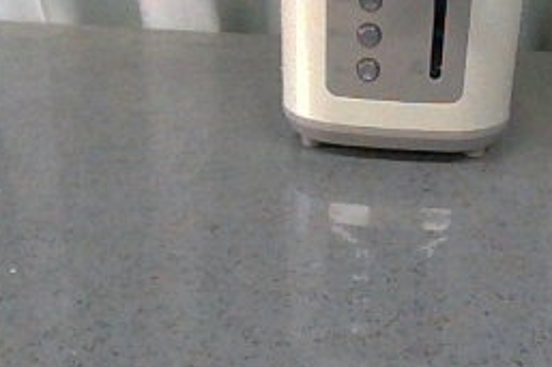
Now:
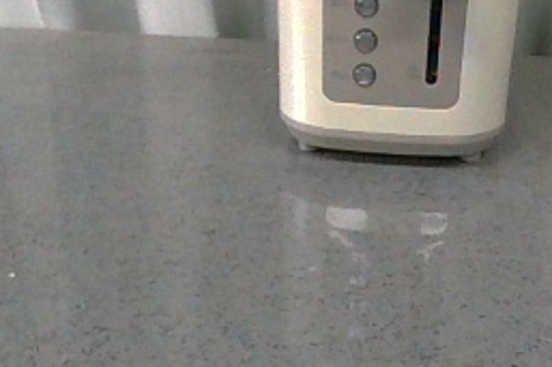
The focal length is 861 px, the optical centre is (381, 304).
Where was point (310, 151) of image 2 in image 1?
[313, 146]
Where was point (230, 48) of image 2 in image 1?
[233, 42]
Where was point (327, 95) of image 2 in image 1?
[331, 90]
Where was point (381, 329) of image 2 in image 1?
[384, 325]
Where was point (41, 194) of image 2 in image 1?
[43, 189]
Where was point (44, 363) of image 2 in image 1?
[45, 359]
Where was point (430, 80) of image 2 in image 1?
[434, 75]
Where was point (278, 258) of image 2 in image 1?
[281, 254]
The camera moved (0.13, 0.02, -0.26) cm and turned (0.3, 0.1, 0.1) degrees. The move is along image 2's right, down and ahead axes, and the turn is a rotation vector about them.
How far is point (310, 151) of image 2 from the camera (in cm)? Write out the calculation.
Match in image 1: (313, 146)
Lens distortion: small
Without the rotation = (313, 146) rotated by (-0.3, -0.1, -0.1) degrees = (311, 151)
Disparity in x = 311 - 310 = 1 px, too small to triangulate
Estimated depth: about 58.8 cm
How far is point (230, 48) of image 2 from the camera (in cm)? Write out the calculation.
Match in image 1: (233, 42)
Lens distortion: small
Without the rotation = (233, 42) rotated by (-0.3, -0.1, -0.1) degrees = (231, 47)
Disparity in x = 231 - 230 = 1 px, too small to triangulate
Estimated depth: about 80.7 cm
